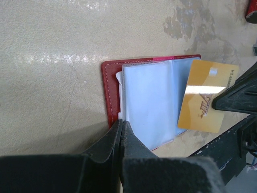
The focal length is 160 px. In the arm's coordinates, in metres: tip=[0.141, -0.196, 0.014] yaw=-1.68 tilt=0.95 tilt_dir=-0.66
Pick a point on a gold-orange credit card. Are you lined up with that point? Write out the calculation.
Gold-orange credit card: at (203, 102)
Spot straight below the gripper: (119, 122)
Error right in the image ≈ 0.098 m
Error up in the image ≈ 0.016 m
Image right, in the arm's axes = (cos(yaw), sin(yaw)) = (cos(-1.68), sin(-1.68)) = (-0.109, -0.994)
Image up, in the arm's axes = (-sin(yaw), cos(yaw)) = (0.994, -0.109)
Move = error right × image right + error up × image up = 0.098 × (-0.109, -0.994) + 0.016 × (0.994, -0.109) = (0.005, -0.099) m
Target = tip + move = (0.141, -0.196) + (0.005, -0.099) = (0.146, -0.295) m
Length of the move = √(0.005² + (-0.099)²) = 0.099 m
Lined up (within 0.02 m)? 0.099 ≥ 0.02, so no
